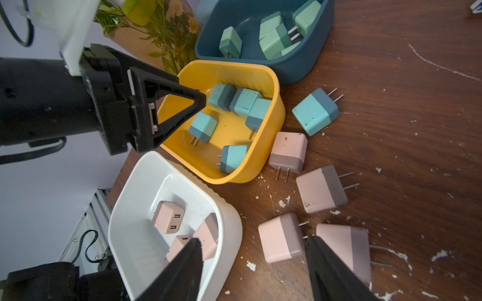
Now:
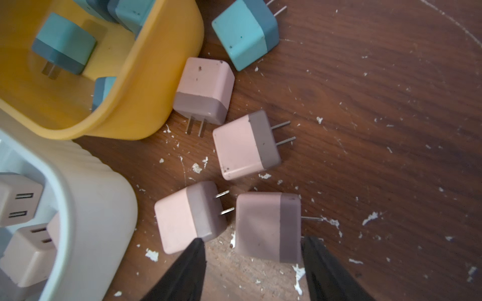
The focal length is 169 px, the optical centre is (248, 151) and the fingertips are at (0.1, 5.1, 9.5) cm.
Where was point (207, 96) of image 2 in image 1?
[291, 156]
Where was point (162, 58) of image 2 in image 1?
[266, 137]
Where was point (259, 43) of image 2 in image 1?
[325, 120]
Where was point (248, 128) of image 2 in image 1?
[322, 177]
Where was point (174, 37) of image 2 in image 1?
[273, 124]
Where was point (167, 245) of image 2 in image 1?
[268, 256]
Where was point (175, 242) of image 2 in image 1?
[273, 254]
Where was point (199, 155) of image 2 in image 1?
[283, 194]
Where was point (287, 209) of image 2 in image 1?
[356, 238]
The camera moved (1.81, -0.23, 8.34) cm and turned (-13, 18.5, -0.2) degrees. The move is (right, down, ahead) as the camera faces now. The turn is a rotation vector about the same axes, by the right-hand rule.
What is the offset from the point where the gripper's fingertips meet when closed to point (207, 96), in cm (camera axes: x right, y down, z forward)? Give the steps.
In image 1: (291, 156)
Lens distortion: small
With the camera's turn undone = (291, 156) rotated by (13, -18.5, 0.2) degrees = (236, 117)
Shift in x = 236 − 207 = 29 px
Pixels from centre = 236 − 248 = -12 px
Depth = (focal length × move right − pixels from centre × move ahead) / shift = (169 × 1.81 − (-12) × 8.34) / 29 = (305.89 − (-100.08)) / 29 = 405.97 / 29 = 14.0 cm
Right of the camera ≈ -3.4 cm
Down from the camera ≈ -4.3 cm
From the fingertips = (right, down, depth) − fingertips = (-3.4, -4.3, 14.0) − (0.1, 5.1, 9.5) = (-3.5, -9.4, 4.5) cm
Would closing now pinch that exact spot? no
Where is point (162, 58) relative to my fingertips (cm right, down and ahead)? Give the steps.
In image 1: (266, 137)
Lens distortion: small
With the camera's turn undone = (266, 137) rotated by (13, -18.5, 0.2) degrees = (210, 96)
Shift in x = 210 − 162 = 48 px
Pixels from centre = 210 − 248 = -38 px
Depth = (focal length × move right − pixels from centre × move ahead) / shift = (169 × 1.81 − (-38) × 8.34) / 48 = (305.89 − (-316.92)) / 48 = 622.81 / 48 = 13.0 cm
Right of the camera ≈ -6.7 cm
Down from the camera ≈ -6.7 cm
From the fingertips = (right, down, depth) − fingertips = (-6.7, -6.7, 13.0) − (0.1, 5.1, 9.5) = (-6.8, -11.8, 3.5) cm
Would closing now pinch that exact spot? no
